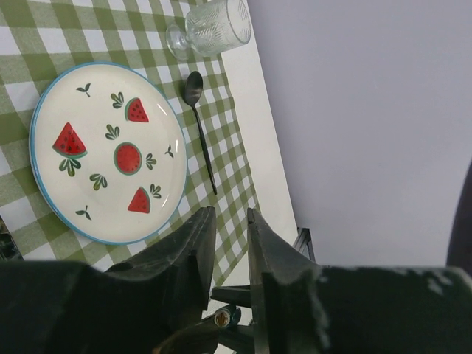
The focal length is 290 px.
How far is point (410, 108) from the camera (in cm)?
64.3
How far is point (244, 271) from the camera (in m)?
0.583
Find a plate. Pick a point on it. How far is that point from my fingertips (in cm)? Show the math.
Where the fingertips would meet: at (230, 211), depth ≈ 15.0 cm
Plate: at (108, 155), depth ≈ 32.5 cm
Ahead = object depth - fingertip depth = 32.5 - 15.0 = 17.5 cm
Right of the fingertips ≈ -14.3 cm
Down from the fingertips ≈ -4.4 cm
Straight-line distance = sqrt(ahead^2 + right^2 + down^2) = sqrt(17.5^2 + (-14.3)^2 + (-4.4)^2) = 23.0 cm
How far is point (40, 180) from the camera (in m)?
0.248
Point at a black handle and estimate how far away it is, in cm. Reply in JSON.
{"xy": [200, 130], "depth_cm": 48.2}
